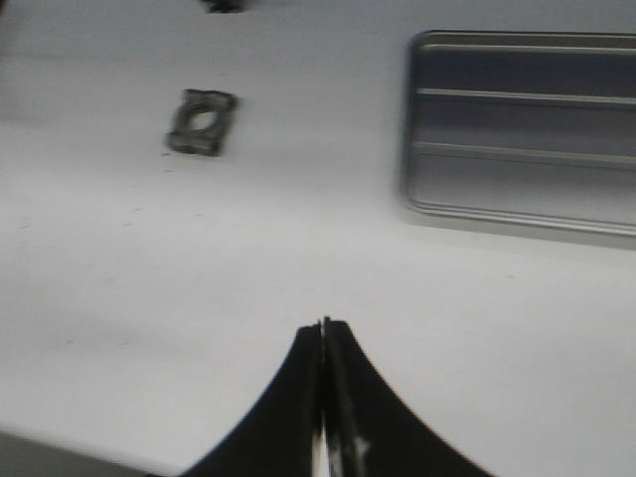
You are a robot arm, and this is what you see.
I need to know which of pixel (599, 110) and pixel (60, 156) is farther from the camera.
Pixel (60, 156) is the farther one.
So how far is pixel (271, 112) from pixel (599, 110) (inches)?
approx 8.9 inches
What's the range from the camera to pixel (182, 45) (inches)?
Somewhere near 16.3 inches.
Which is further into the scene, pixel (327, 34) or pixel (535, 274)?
Farther: pixel (327, 34)
